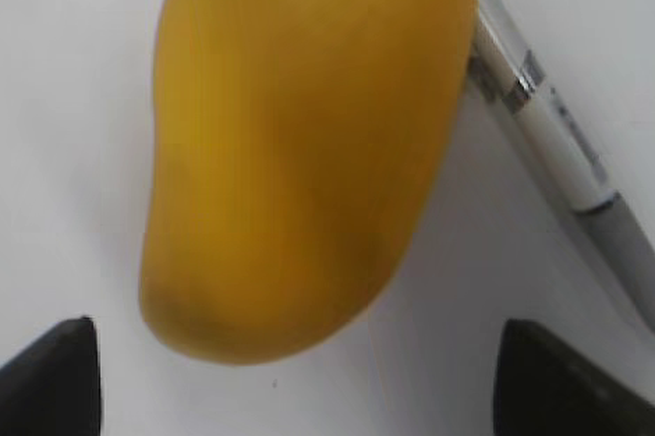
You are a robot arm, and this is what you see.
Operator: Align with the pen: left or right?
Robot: Right
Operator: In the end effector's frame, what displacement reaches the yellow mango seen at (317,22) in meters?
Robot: 0.005 metres right, then 0.056 metres up, then 0.026 metres forward
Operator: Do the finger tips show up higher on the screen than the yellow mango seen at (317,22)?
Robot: No
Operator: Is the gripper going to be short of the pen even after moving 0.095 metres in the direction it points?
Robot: No
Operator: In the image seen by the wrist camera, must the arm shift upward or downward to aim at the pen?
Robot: Up
